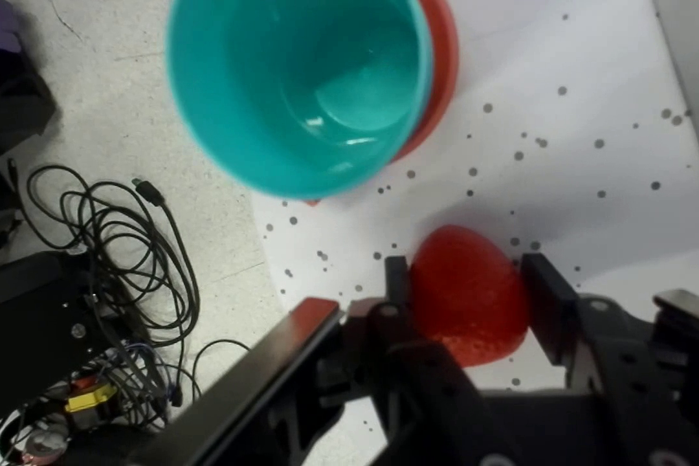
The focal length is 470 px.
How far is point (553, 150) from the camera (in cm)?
16.0
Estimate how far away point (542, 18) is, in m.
0.149
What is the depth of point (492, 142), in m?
0.163
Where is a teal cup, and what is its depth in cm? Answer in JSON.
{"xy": [299, 98], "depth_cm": 14.1}
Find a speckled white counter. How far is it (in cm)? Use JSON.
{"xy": [596, 169], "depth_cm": 15.9}
